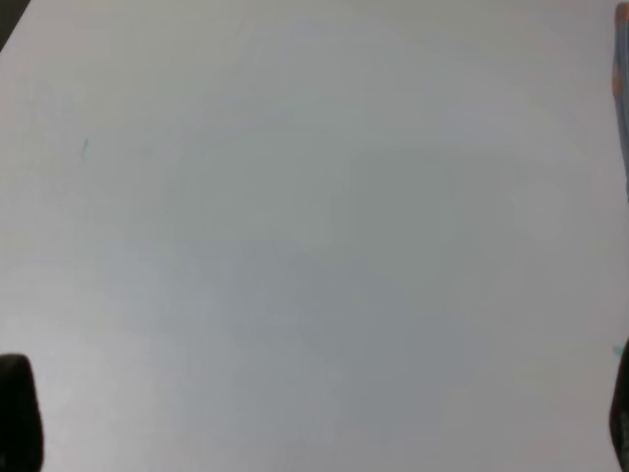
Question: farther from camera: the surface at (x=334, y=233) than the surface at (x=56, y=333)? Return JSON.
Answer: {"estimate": true}

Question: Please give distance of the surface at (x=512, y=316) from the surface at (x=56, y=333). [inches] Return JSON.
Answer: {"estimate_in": 9.4}

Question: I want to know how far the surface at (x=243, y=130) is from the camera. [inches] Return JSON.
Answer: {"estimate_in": 16.8}

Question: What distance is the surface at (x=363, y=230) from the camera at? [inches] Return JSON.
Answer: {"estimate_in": 15.8}

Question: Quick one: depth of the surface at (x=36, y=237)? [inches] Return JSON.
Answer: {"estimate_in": 14.7}

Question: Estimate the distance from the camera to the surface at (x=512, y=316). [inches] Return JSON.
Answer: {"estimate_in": 15.1}

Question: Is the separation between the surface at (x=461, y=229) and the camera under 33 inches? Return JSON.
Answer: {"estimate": true}

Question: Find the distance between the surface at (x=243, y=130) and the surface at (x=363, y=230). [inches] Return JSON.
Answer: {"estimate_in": 3.9}

